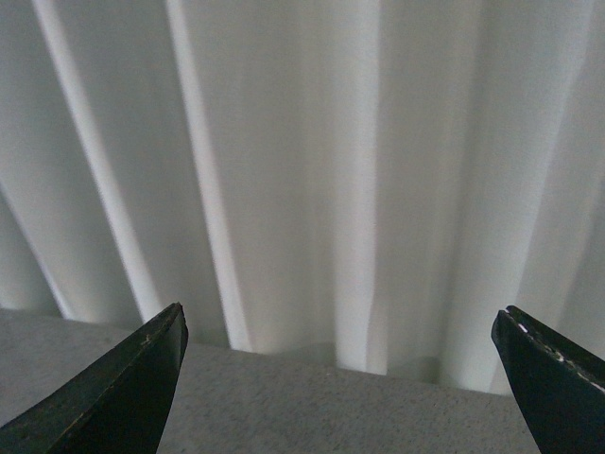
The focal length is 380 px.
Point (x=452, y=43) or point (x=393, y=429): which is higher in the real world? point (x=452, y=43)
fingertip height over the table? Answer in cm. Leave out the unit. 32.7
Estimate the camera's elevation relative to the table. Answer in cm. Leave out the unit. 39.3
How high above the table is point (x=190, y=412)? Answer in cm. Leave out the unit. 0.0
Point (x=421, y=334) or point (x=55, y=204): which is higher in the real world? point (x=55, y=204)
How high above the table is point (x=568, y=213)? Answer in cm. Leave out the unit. 24.1
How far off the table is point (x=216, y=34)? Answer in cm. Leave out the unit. 40.4
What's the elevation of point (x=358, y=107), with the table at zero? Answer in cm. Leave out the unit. 33.7
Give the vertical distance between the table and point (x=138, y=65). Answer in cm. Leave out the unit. 38.2
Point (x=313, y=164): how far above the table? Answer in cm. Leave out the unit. 27.3
